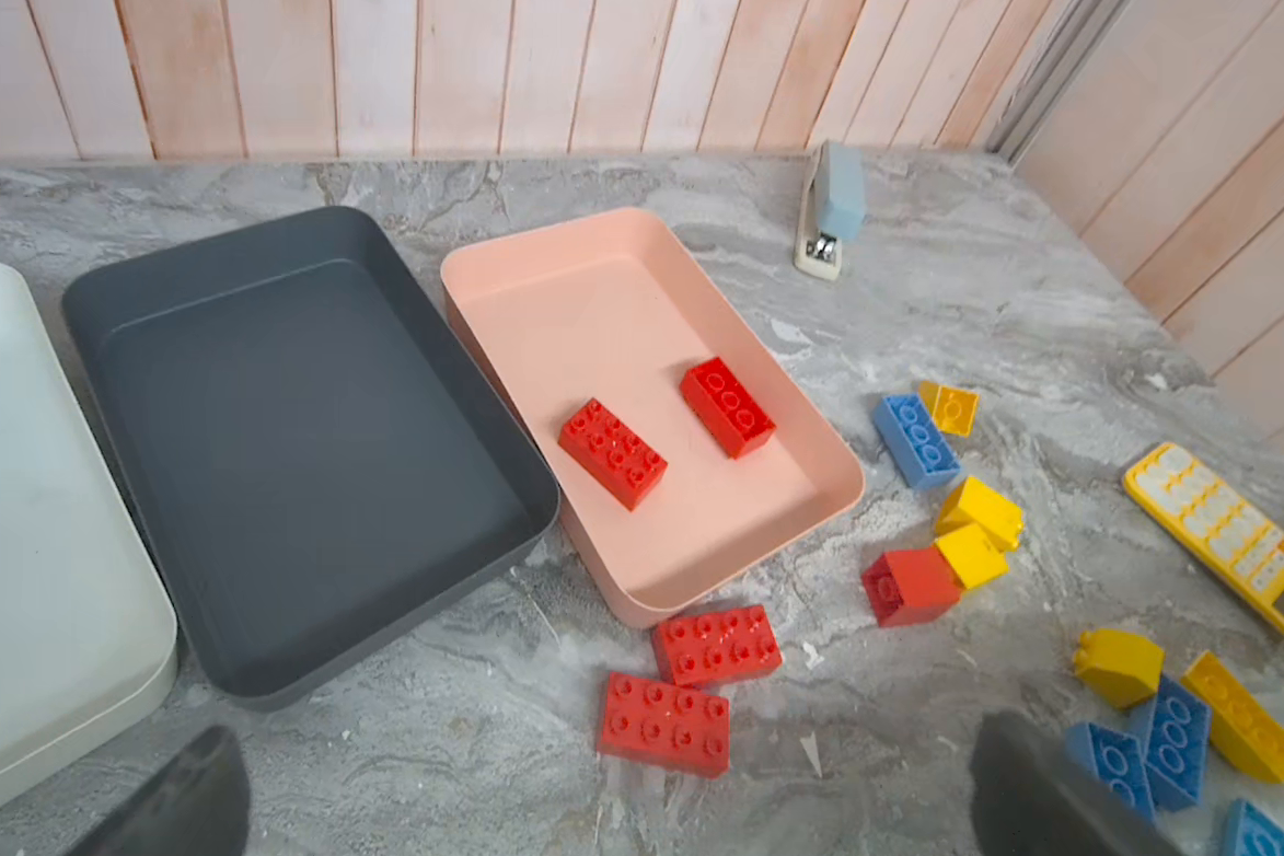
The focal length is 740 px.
dist the yellow lego seen at <1248, 737> to the dark grey tray seen at <336, 476>: 55.3 cm
longest extent of the red lego seen at <664, 723>: 6.4 cm
closer to camera (the red lego seen at <664, 723> vs the dark grey tray seen at <336, 476>): The red lego
the pink tray seen at <583, 308> depth estimate: 55.4 cm
